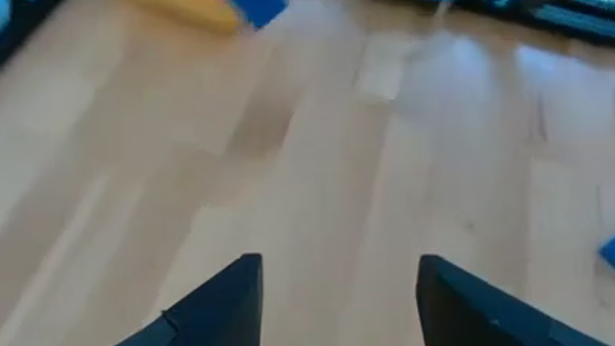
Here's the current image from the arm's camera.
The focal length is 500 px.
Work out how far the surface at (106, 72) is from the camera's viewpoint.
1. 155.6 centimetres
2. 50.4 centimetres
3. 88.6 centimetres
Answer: 2.
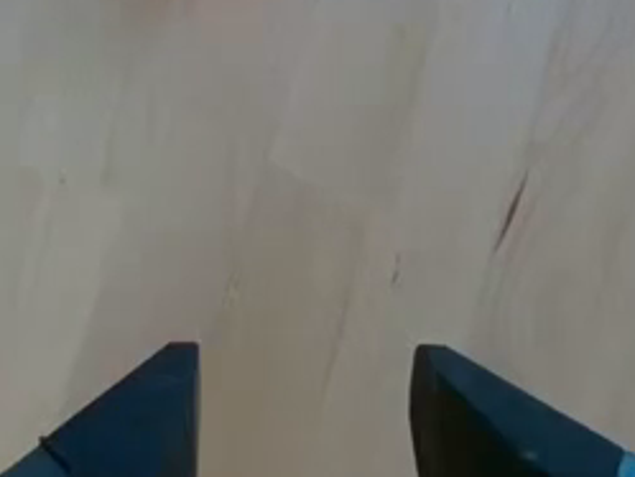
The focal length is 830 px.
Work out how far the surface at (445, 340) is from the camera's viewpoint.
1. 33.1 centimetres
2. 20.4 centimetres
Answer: 1.
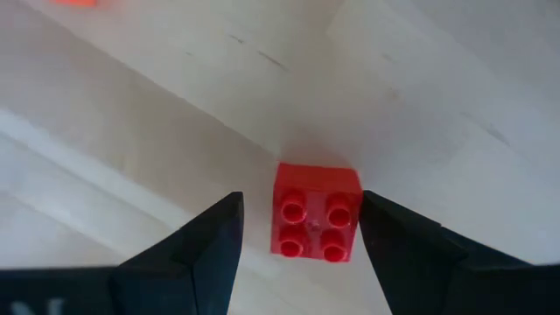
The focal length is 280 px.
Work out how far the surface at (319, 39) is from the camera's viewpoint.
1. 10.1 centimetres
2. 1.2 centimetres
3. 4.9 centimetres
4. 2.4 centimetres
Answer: 1.
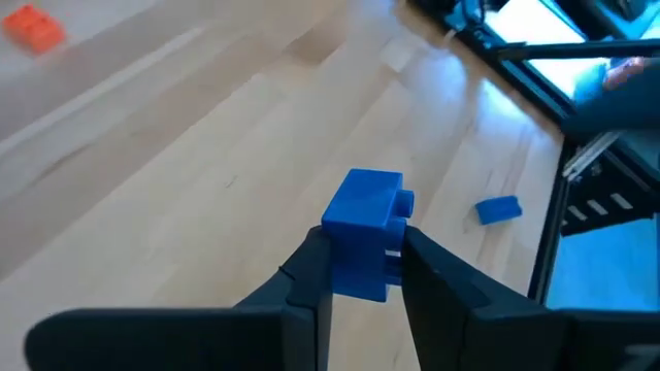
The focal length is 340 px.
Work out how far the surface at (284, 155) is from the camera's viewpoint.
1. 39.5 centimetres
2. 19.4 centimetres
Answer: 1.
